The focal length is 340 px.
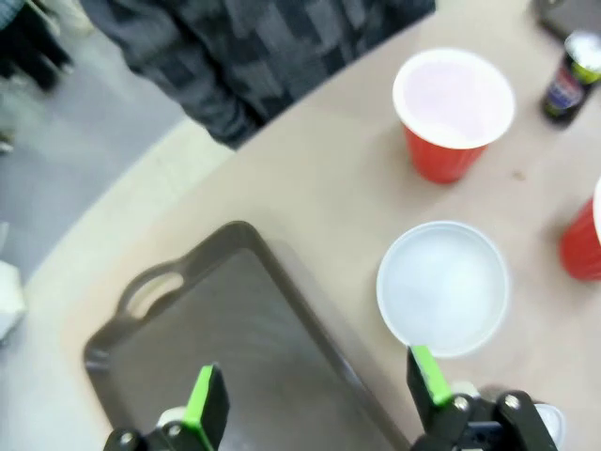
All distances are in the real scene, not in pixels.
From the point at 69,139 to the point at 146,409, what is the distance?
73.61 inches

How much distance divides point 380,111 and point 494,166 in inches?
5.51

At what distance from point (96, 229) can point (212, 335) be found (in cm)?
137.2

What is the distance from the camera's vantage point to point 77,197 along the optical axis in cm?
148.9

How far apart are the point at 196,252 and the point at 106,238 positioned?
4.211 ft

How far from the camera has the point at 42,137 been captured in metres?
1.675

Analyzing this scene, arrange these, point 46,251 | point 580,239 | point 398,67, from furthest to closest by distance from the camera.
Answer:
point 46,251 → point 398,67 → point 580,239

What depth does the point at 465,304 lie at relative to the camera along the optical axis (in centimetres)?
26.7

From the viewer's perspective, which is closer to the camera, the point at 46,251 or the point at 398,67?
the point at 398,67

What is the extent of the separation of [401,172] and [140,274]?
29.6 centimetres

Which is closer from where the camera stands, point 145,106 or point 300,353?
point 300,353

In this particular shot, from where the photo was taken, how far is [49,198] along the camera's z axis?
5.015ft

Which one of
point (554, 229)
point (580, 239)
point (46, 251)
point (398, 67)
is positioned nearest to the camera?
point (580, 239)

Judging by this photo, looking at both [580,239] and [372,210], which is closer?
[580,239]

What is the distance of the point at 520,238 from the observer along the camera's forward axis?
278 millimetres

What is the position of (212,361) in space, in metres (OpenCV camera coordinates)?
(-0.077, 0.123, 0.305)

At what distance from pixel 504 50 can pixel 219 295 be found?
0.439 m

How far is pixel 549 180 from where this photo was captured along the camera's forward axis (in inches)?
11.12

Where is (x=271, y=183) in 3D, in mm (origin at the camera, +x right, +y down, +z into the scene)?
(-23, -52, 358)

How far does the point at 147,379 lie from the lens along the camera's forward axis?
312mm

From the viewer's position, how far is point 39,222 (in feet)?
4.928

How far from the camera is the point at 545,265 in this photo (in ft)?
0.873

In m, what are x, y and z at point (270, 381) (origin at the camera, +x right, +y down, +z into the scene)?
(-0.020, 0.135, 0.291)
